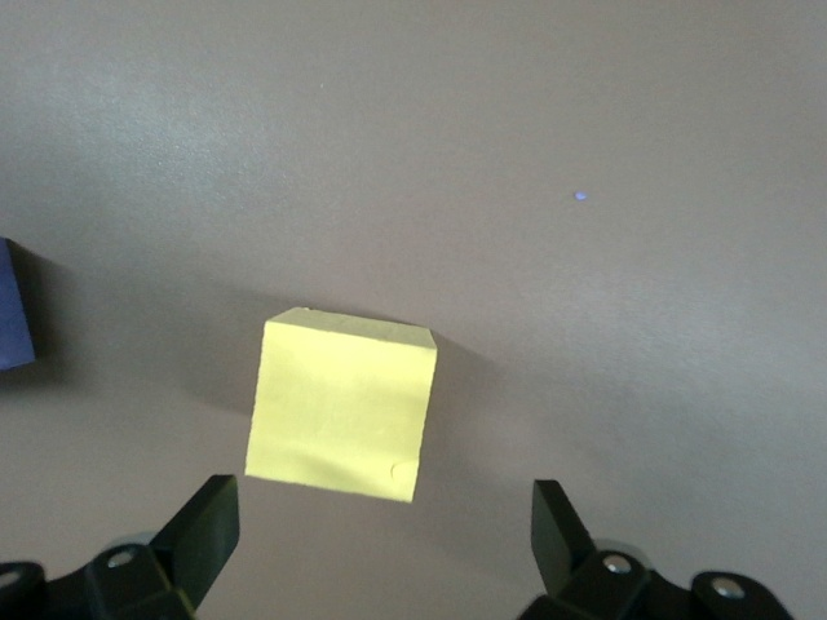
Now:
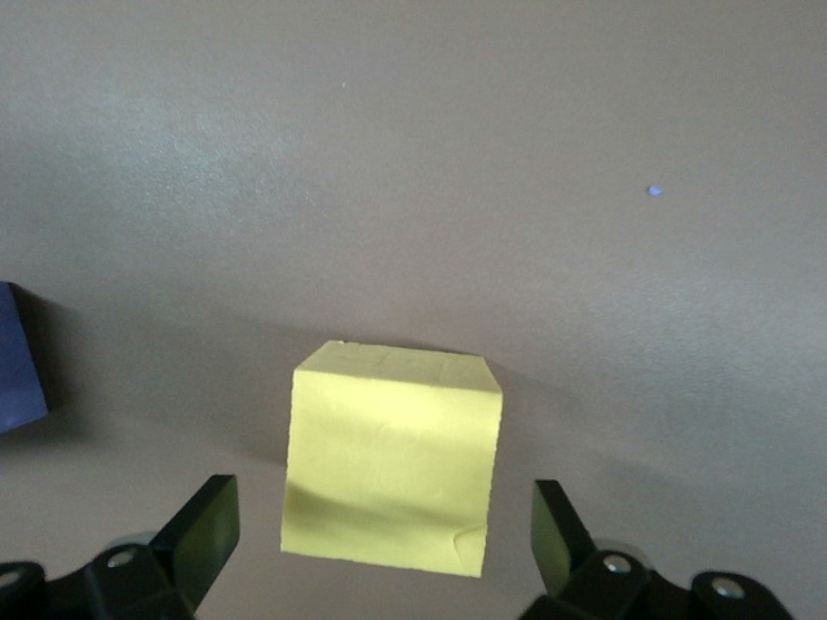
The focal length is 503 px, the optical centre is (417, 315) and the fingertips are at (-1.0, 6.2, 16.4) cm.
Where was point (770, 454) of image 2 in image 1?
[665, 423]
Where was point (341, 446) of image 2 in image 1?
[302, 388]
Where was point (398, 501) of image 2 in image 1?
[346, 436]
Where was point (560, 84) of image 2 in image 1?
[507, 98]
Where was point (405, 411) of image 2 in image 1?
[356, 360]
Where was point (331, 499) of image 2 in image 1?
[290, 433]
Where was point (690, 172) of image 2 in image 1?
[610, 182]
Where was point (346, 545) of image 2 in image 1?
[301, 472]
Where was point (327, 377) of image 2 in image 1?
[292, 329]
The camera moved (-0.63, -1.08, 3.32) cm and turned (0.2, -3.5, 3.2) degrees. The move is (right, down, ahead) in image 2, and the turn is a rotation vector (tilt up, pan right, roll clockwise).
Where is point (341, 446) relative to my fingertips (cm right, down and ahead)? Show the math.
Match in image 1: (302, 388)
Lens distortion: small
Without the rotation = (302, 388) rotated by (-0.2, 3.5, -3.2) degrees = (338, 394)
Parallax in y = 394 - 446 = -52 px
Pixels from centre = 394 - 315 = 79 px
Depth = (focal length × move down - pixels from centre × move ahead) / parallax = (503 × (-1.08) - 79 × 3.32) / (-52) = (-543.24 - 262.28) / (-52) = -805.52 / (-52) = 15.5 cm
Right of the camera = (x - centre x) × depth / focal length = (341 - 417) × 15.5 / 503 = -2.3 cm
Down from the camera = (y - centre y) × depth / focal length = (446 - 315) × 15.5 / 503 = 4.0 cm
Offset = (right, down, depth) - fingertips = (-2.3, 4.0, 15.5) - (-1.0, 6.2, 16.4) = (-1.3, -2.2, -0.9) cm
Is that point where the fingertips would close? no
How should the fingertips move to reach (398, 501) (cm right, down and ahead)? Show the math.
Match in image 1: (346, 436)
Lens distortion: small
Without the rotation = (346, 436) rotated by (-0.2, 3.5, -3.2) degrees = (384, 440)
Parallax in y = 440 - 501 = -61 px
Pixels from centre = 440 - 315 = 125 px
Depth = (focal length × move down - pixels from centre × move ahead) / parallax = (503 × (-1.08) - 125 × 3.32) / (-61) = (-543.24 - 415) / (-61) = -958.24 / (-61) = 15.7 cm
Right of the camera = (x - centre x) × depth / focal length = (398 - 417) × 15.7 / 503 = -0.6 cm
Down from the camera = (y - centre y) × depth / focal length = (501 - 315) × 15.7 / 503 = 5.8 cm
Offset = (right, down, depth) - fingertips = (-0.6, 5.8, 15.7) - (-1.0, 6.2, 16.4) = (0.4, -0.4, -0.7) cm
Is that point where the fingertips would close? yes
